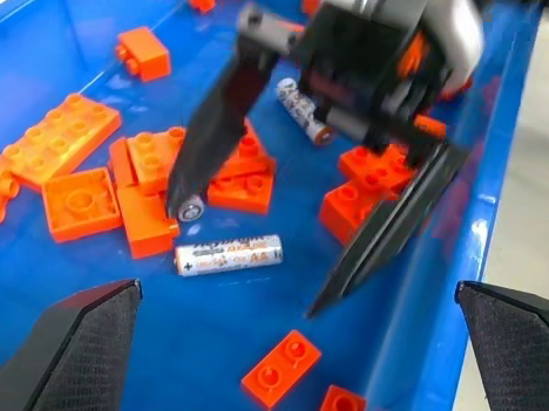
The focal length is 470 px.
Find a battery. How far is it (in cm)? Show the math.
Pixel: (200, 259)
Edge pixels: (175, 262), (282, 249)
Apparent span = √((282 - 175)² + (262 - 249)²) = 108 px
True span ≈ 4.6 cm
Depth = focal length × true span / apparent span = 470 × 4.6 / 108 = 20.0 cm
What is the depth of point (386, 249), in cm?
15.4
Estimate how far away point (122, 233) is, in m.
0.21
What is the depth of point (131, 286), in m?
0.10
